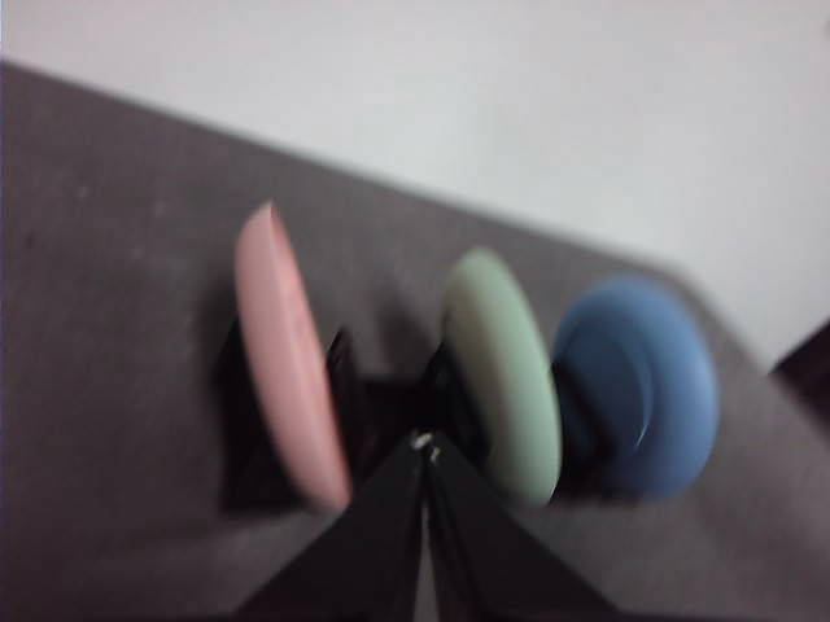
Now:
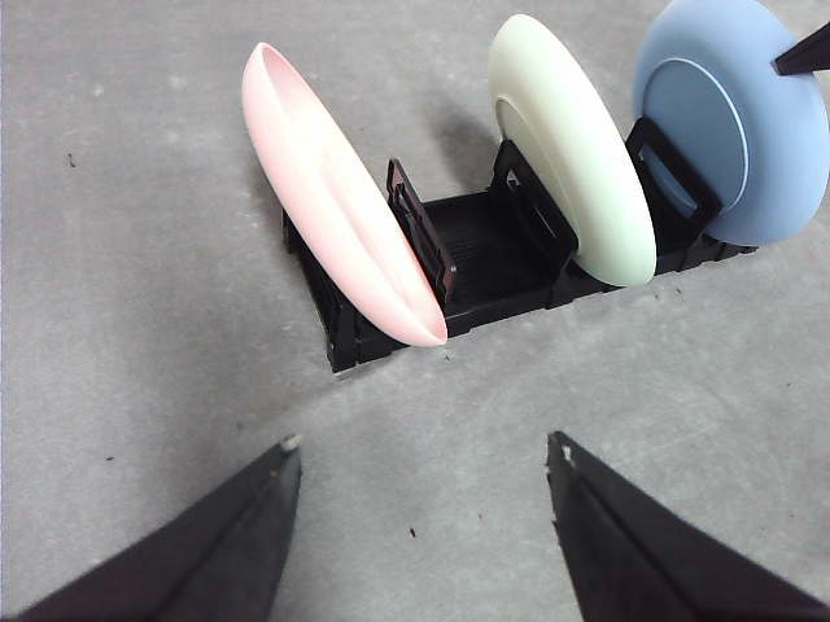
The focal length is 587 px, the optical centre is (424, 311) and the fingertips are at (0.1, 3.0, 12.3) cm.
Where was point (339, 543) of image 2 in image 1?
out of view
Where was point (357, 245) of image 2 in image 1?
[303, 387]
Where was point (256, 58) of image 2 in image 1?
[264, 215]
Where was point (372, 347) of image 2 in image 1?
[271, 495]
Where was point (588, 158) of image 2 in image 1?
[518, 375]
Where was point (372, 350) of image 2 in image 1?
[270, 497]
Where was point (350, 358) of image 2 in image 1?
[246, 500]
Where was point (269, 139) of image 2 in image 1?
[255, 280]
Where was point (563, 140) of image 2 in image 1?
[500, 354]
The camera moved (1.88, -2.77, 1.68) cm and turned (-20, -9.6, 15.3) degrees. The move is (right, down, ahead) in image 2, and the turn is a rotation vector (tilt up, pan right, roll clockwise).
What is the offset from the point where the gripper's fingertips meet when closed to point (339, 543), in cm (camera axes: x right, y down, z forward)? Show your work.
In image 1: out of view, so can't triangulate
Estimated depth ≈ 33.9 cm
Right of the camera = (x - centre x) × depth / focal length = (339 - 424) × 33.9 / 587 = -4.9 cm
Down from the camera = (y - centre y) × depth / focal length = (543 - 311) × 33.9 / 587 = 13.4 cm
Offset = (right, down, depth) - fingertips = (-4.9, 13.4, 33.9) - (0.1, 3.0, 12.3) = (-5.0, 10.4, 21.6) cm
Between the fingers? no
